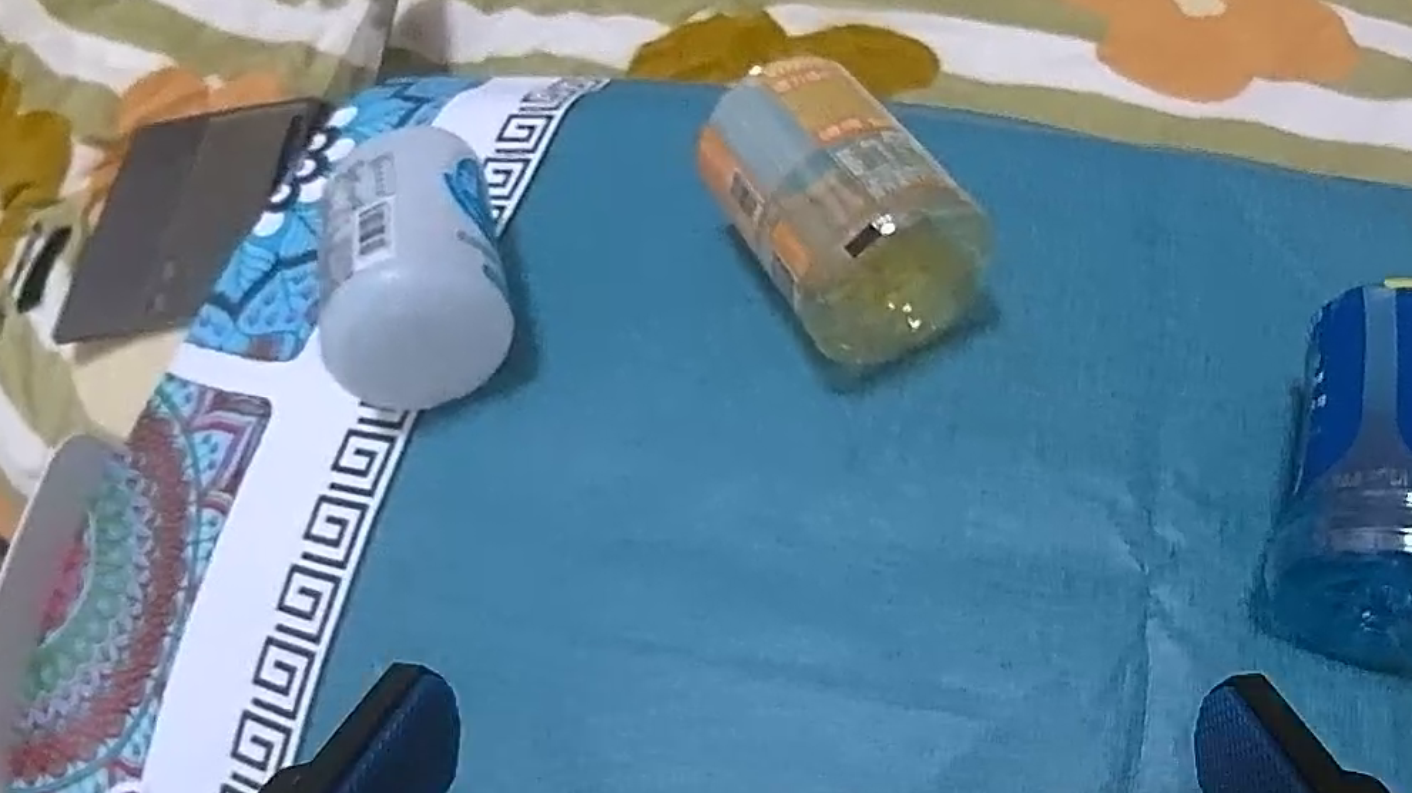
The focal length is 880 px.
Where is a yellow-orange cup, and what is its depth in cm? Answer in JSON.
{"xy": [851, 224], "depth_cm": 21.7}
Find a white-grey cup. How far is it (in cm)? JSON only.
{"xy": [412, 278], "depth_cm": 21.9}
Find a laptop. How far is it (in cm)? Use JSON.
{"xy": [183, 224], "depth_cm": 57.3}
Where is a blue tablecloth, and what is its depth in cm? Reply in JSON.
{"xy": [768, 634], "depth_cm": 22.4}
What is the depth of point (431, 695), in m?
0.100
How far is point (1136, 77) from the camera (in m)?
0.597
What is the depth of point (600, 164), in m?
0.313
